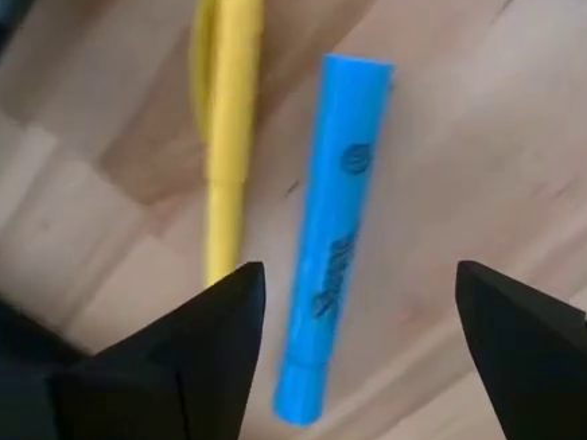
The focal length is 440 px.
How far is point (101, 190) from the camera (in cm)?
13.4
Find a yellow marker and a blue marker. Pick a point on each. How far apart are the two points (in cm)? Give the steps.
Yellow marker: pixel (228, 151), depth ≈ 12.2 cm
Blue marker: pixel (333, 232), depth ≈ 12.1 cm
Offset across the image ≈ 3.7 cm
Depth offset = 12.2 - 12.1 = 0.1 cm
Distance = √(offset across the image² + depth offset²) = √(3.7² + 0.1²) = 3.7 cm
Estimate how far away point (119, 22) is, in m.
0.118
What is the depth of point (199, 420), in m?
0.065
